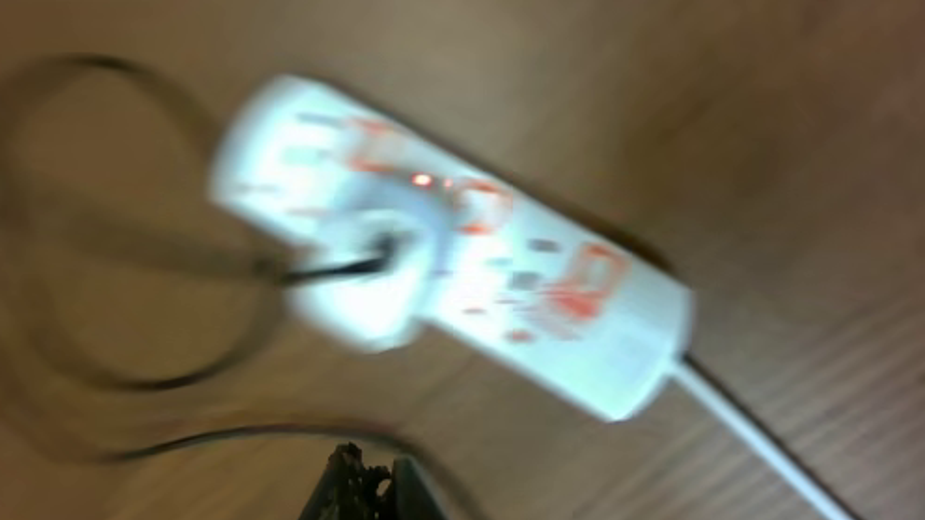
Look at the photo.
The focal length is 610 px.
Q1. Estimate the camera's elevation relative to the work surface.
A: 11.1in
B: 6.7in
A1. A

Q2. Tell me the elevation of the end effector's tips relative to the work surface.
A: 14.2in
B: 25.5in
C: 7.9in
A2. C

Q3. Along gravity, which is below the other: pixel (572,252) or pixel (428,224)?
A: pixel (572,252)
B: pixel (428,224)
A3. A

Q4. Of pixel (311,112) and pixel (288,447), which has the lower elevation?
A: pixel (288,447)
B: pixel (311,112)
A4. A

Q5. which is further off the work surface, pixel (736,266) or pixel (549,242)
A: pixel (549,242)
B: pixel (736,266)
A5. A

